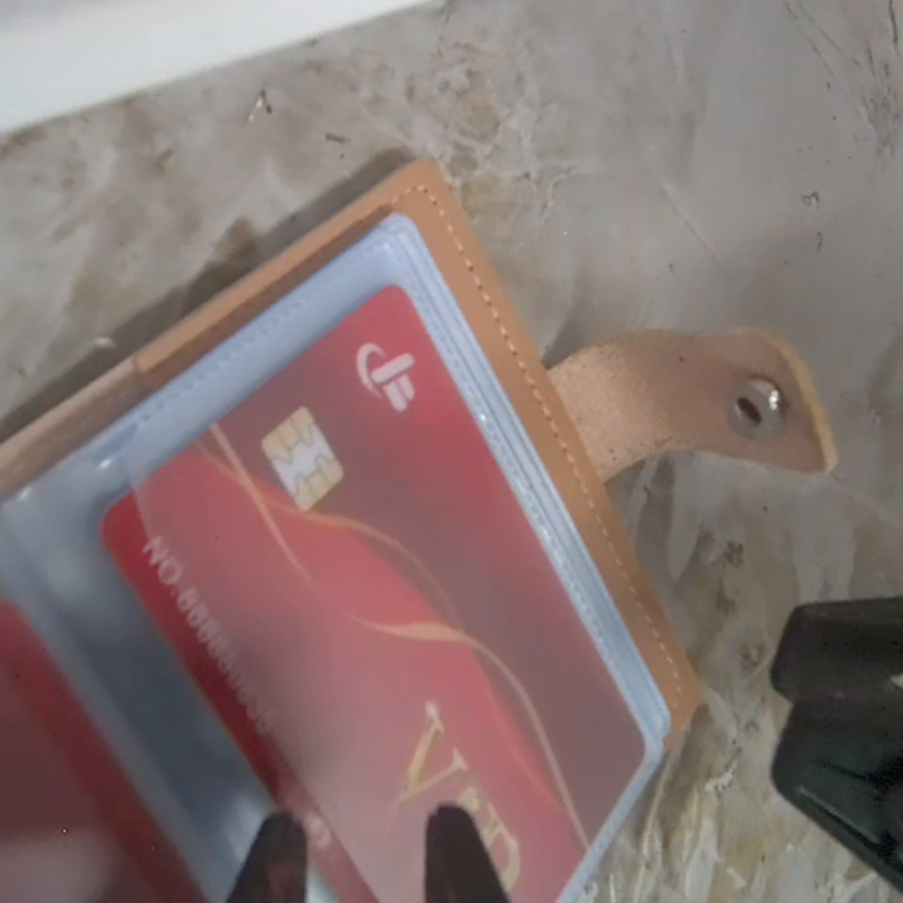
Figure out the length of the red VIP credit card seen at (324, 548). 8.3 cm
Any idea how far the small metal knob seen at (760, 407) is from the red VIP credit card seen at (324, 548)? 6.5 cm
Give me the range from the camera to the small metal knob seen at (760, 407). 12.6 cm
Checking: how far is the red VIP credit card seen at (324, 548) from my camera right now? 11.4 cm
